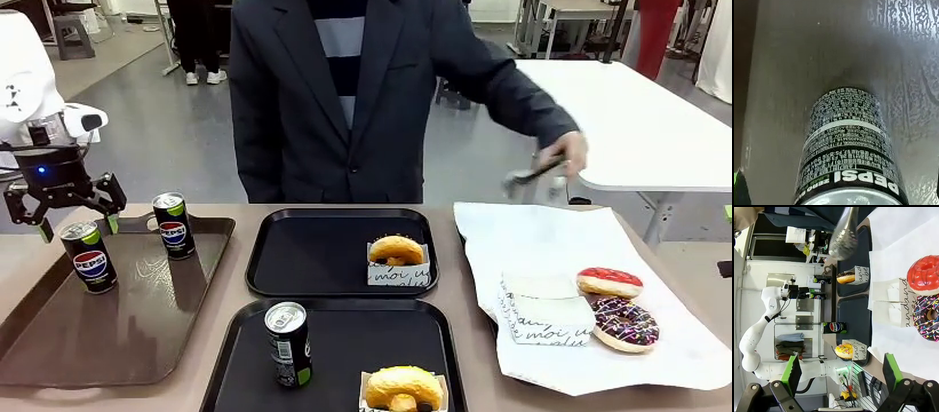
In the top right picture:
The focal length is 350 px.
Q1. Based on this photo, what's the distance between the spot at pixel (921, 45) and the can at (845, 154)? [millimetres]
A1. 110 mm.

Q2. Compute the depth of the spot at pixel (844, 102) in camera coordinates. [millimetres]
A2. 205 mm.

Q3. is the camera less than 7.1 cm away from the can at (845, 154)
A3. No.

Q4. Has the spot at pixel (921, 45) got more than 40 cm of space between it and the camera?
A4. No.

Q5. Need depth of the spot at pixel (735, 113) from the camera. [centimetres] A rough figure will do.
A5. 24 cm.

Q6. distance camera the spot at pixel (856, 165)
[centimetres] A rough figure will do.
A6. 14 cm.

